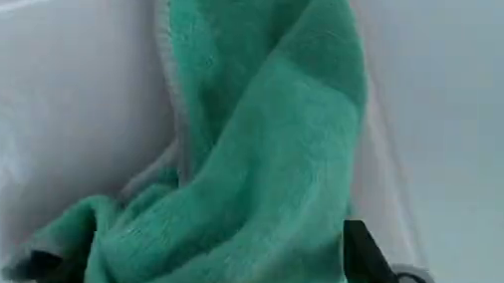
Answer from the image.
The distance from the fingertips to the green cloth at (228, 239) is thirty-eight millimetres.
